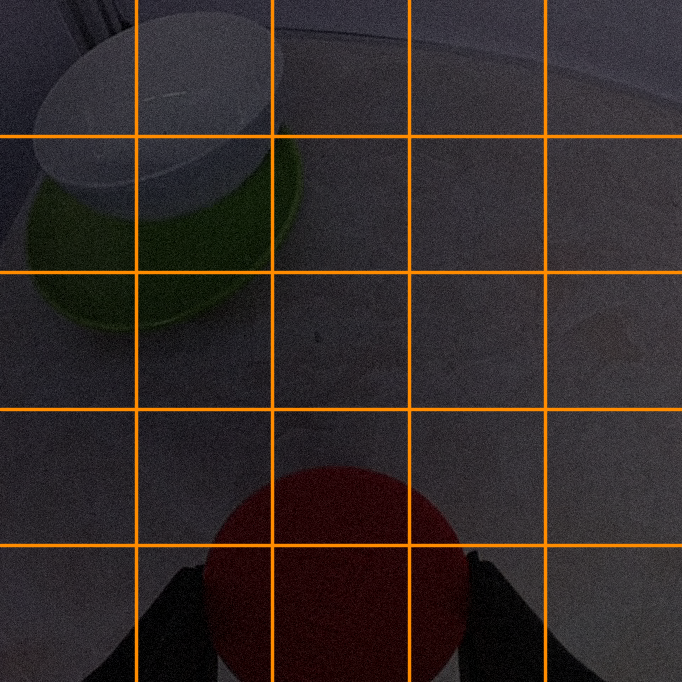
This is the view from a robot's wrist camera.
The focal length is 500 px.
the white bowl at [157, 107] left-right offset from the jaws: Left 9 cm.
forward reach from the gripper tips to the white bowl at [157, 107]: 21 cm.
